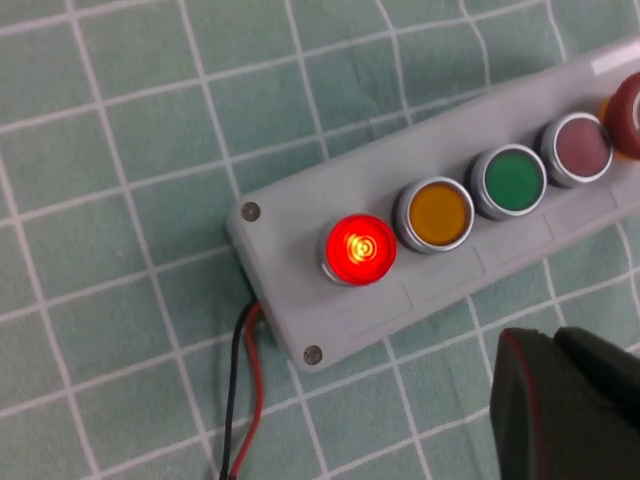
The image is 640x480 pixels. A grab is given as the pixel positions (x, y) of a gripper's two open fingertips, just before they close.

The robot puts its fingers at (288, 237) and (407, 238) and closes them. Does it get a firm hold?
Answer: Yes

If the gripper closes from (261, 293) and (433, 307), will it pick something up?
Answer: No

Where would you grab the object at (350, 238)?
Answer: [[333, 190], [366, 315]]

